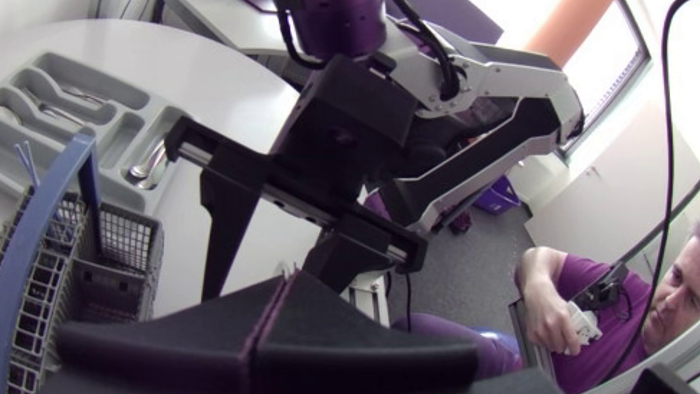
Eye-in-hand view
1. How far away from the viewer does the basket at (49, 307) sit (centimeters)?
15.5
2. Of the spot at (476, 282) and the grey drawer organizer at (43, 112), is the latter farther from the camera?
nope
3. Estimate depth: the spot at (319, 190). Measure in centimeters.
16.3
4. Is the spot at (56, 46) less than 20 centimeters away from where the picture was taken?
nope
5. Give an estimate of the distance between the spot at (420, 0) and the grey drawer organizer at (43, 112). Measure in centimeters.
179.2
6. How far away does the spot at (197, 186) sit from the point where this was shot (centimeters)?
45.4
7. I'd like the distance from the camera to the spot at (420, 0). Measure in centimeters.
155.7
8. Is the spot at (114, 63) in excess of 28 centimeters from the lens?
yep
